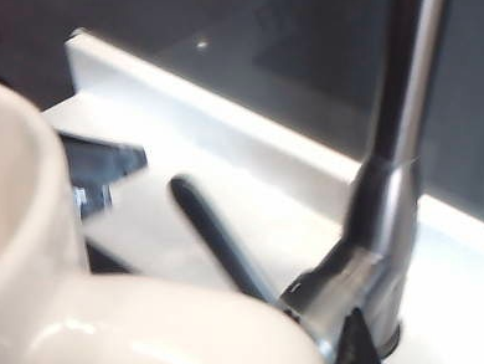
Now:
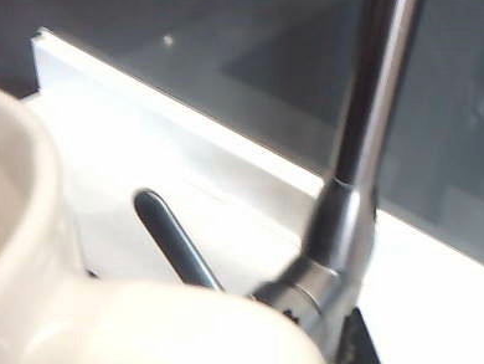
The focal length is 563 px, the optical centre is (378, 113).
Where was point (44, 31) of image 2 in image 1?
[81, 32]
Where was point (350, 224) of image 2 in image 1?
[392, 205]
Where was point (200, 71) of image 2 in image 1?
[234, 64]
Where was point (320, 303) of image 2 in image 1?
[365, 291]
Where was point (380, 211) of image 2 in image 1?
[423, 195]
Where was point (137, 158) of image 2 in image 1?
[178, 153]
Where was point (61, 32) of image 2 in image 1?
[97, 33]
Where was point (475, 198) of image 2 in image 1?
out of view
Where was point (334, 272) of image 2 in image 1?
[378, 257]
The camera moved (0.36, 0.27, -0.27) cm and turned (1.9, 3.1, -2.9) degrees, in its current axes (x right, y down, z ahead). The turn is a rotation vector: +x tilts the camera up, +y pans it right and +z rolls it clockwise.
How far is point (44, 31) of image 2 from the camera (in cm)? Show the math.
In image 1: (81, 32)
Lens distortion: small
Without the rotation = (81, 32) rotated by (-1.9, -3.1, 2.9) degrees = (47, 33)
Shift in x = 47 - 44 = 3 px, too small to triangulate
Depth by eye ~ 49.1 cm
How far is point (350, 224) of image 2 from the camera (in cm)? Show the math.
In image 1: (392, 205)
Lens distortion: small
Without the rotation = (392, 205) rotated by (-1.9, -3.1, 2.9) degrees = (356, 224)
Shift in x = 356 - 350 = 6 px, too small to triangulate
Depth by eye ~ 29.4 cm
